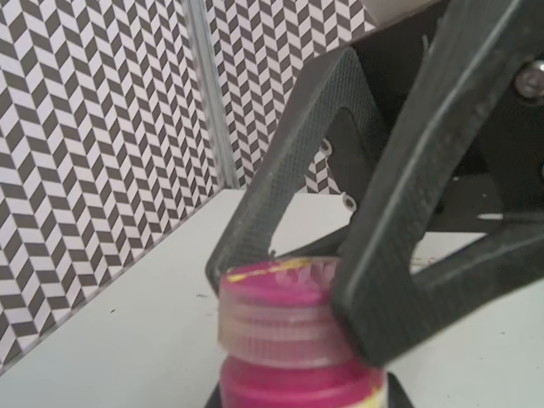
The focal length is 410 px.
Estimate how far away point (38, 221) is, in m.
0.53
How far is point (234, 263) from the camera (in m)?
0.10
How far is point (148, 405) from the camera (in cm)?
41.0
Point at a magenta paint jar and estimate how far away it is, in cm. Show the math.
Location: (298, 407)
Opposite edges: (220, 378), (386, 374)
Apparent size = √((386 − 220)² + (378 − 374)²) = 166 px
True size ≈ 3.0 cm
Distance from the camera = focal length × true size / apparent size = 410 × 3.0 / 166 = 7.4 cm
